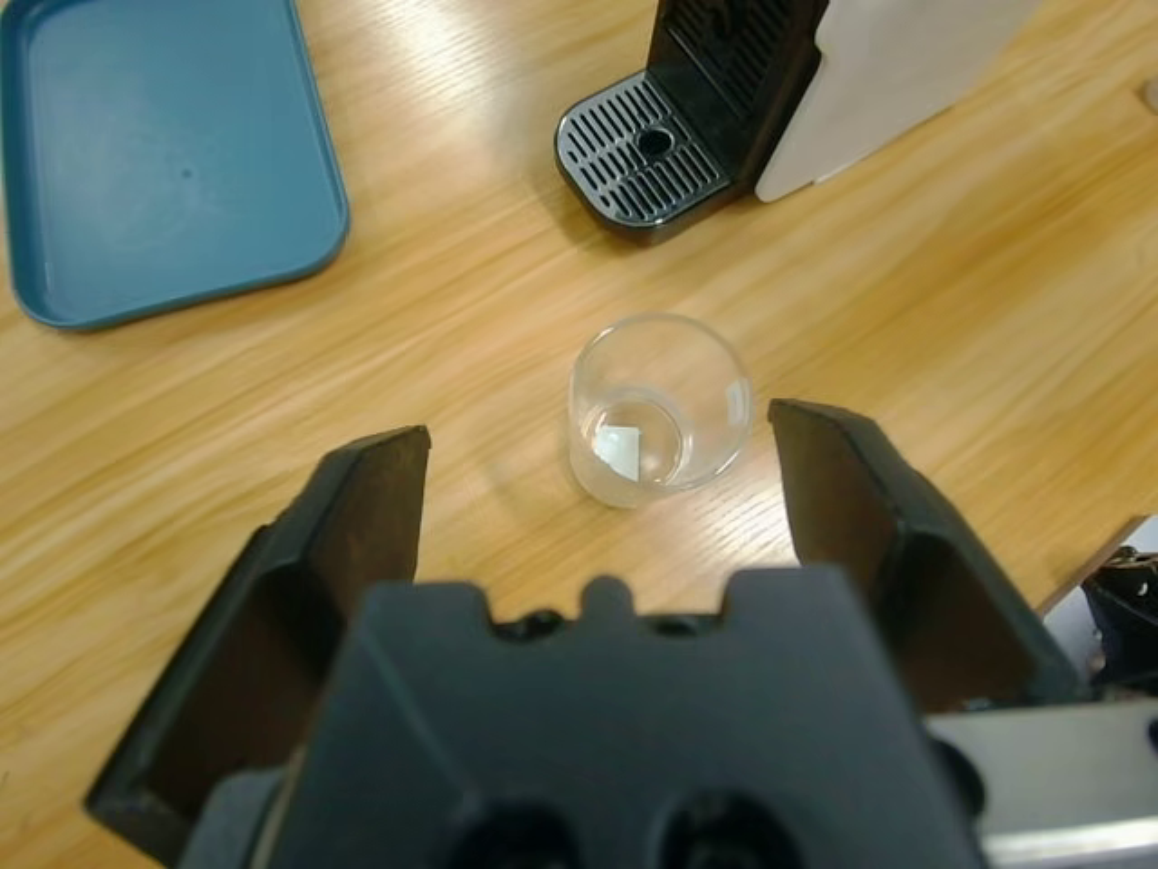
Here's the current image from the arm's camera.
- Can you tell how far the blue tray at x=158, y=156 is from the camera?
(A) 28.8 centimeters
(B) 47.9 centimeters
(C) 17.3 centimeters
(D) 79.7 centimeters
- A
